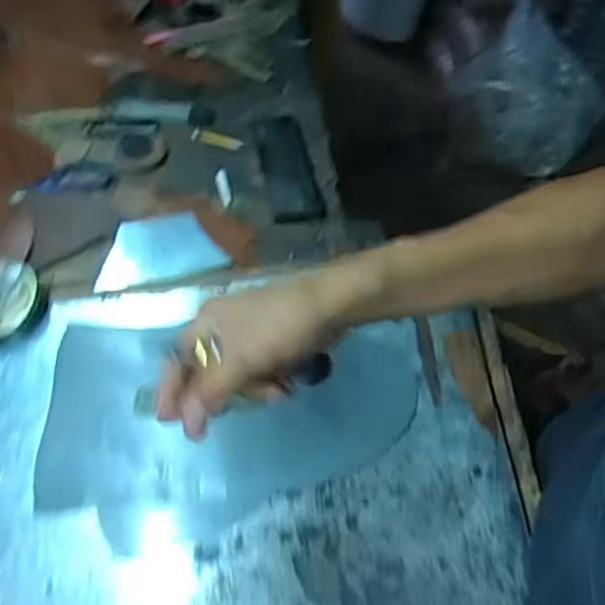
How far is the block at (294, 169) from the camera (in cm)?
67.7
